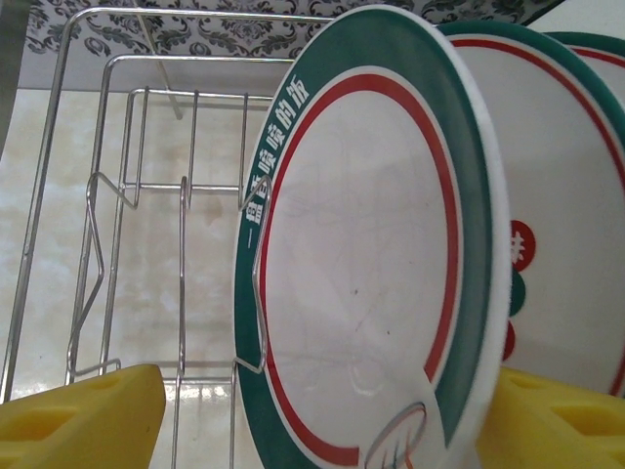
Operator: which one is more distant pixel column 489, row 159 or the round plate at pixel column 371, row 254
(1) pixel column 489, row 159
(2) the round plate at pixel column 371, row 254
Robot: 2
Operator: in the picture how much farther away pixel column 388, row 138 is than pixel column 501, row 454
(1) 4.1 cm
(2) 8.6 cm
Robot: 1
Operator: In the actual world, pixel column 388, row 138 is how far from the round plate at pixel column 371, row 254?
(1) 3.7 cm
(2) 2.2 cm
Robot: 1
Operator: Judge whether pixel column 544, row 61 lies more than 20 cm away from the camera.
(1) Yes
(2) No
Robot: 2
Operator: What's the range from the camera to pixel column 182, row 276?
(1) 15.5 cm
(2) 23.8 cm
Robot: 2
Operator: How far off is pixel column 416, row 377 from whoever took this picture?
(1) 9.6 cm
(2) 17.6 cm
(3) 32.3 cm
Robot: 1
